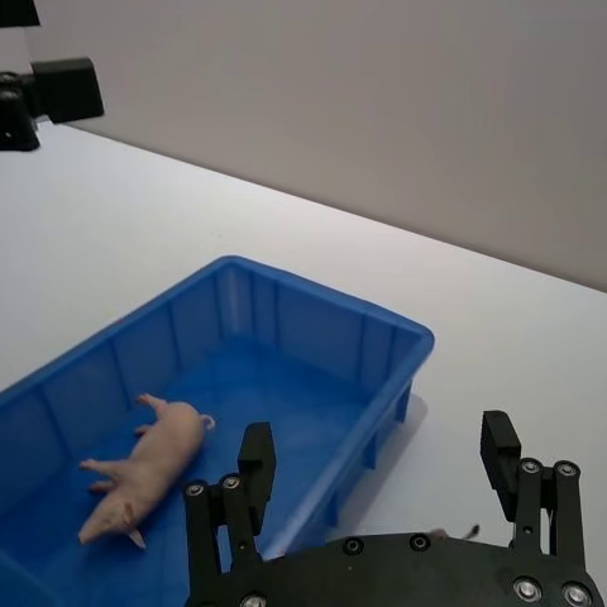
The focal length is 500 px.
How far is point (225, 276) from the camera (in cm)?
37.9
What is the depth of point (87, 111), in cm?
17.3
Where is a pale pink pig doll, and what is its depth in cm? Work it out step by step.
Pixel: (142, 479)
Endpoints: (93, 539), (169, 404)
Apparent size = sqrt((169 - 93)^2 + (539 - 404)^2) = 155 px
Actual size ≈ 8.2 cm
Distance from the camera = focal length * actual size / apparent size = 500 * 8.2 / 155 = 26.5 cm
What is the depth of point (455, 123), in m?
0.512
